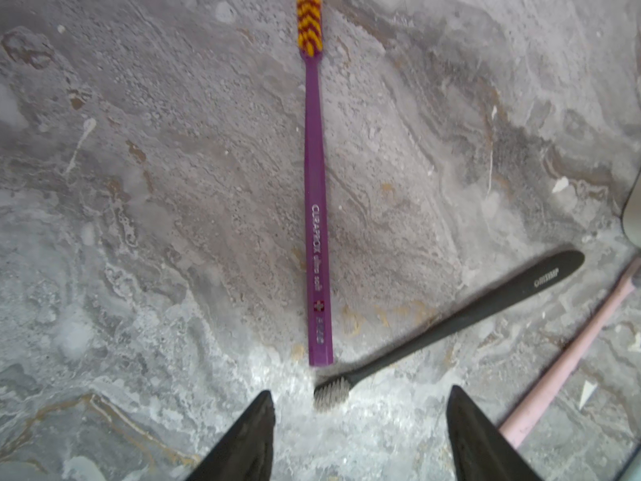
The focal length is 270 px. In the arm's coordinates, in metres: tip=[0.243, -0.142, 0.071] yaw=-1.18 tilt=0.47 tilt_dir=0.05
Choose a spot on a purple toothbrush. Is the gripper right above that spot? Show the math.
Purple toothbrush: pixel (315, 187)
Going straight down, the gripper lands at: (342, 336)
Error right in the picture ≈ -0.015 m
Error up in the picture ≈ 0.079 m
Picture right, in the arm's axes = (cos(yaw), sin(yaw)) = (cos(-1.18), sin(-1.18)) = (0.381, -0.925)
Picture up, in the arm's axes = (-sin(yaw), cos(yaw)) = (0.925, 0.381)
Move = error right * picture right + error up * picture up = -0.015 * (0.381, -0.925) + 0.079 * (0.925, 0.381) = (0.067, 0.044) m
Goal = tip + move = (0.243, -0.142) + (0.067, 0.044) = (0.310, -0.098) m
Length of the move = sqrt(0.067^2 + 0.044^2) = 0.080 m
Lined up (within 0.02 m)? 0.080 >= 0.02, so no
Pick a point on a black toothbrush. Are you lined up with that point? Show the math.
Black toothbrush: pixel (461, 316)
Going straight down, the gripper lands at: (342, 336)
Error right in the picture ≈ 0.070 m
Error up in the picture ≈ 0.010 m
Picture right, in the arm's axes = (cos(yaw), sin(yaw)) = (cos(-1.18), sin(-1.18)) = (0.381, -0.925)
Picture up, in the arm's axes = (-sin(yaw), cos(yaw)) = (0.925, 0.381)
Move = error right * picture right + error up * picture up = 0.070 * (0.381, -0.925) + 0.010 * (0.925, 0.381) = (0.036, -0.061) m
Goal = tip + move = (0.243, -0.142) + (0.036, -0.061) = (0.279, -0.203) m
Length of the move = sqrt(0.036^2 + (-0.061)^2) = 0.071 m
Lined up (within 0.02 m)? 0.071 >= 0.02, so no
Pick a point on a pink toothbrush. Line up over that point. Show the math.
Pink toothbrush: pixel (574, 349)
Going straight down, the gripper lands at: (342, 336)
Error right in the picture ≈ 0.147 m
Error up in the picture ≈ -0.013 m
Picture right, in the arm's axes = (cos(yaw), sin(yaw)) = (cos(-1.18), sin(-1.18)) = (0.381, -0.925)
Picture up, in the arm's axes = (-sin(yaw), cos(yaw)) = (0.925, 0.381)
Move = error right * picture right + error up * picture up = 0.147 * (0.381, -0.925) + (-0.013) * (0.925, 0.381) = (0.044, -0.141) m
Goal = tip + move = (0.243, -0.142) + (0.044, -0.141) = (0.287, -0.283) m
Length of the move = sqrt(0.044^2 + (-0.141)^2) = 0.148 m
Lined up already (within 0.02 m)? 0.148 >= 0.02, so no
